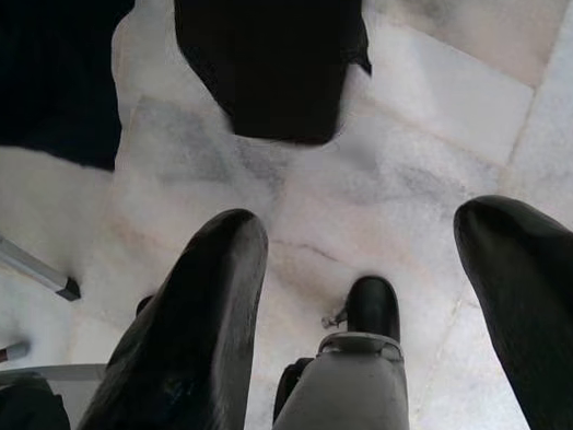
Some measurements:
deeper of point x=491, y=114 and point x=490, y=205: Point x=491, y=114
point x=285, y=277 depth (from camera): 64.1 centimetres
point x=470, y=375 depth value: 59.2 centimetres
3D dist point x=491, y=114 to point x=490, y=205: 56.5 centimetres
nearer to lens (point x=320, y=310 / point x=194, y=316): Point x=194, y=316
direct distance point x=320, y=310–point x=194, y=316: 58.3 centimetres
